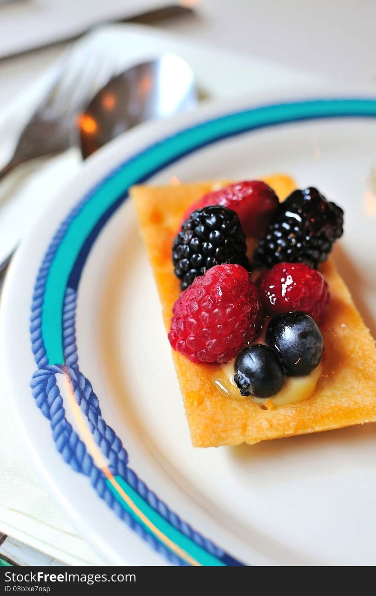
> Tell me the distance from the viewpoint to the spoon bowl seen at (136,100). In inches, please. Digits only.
11
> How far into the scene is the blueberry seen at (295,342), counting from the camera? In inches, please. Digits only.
7
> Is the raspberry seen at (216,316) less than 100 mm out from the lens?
No.
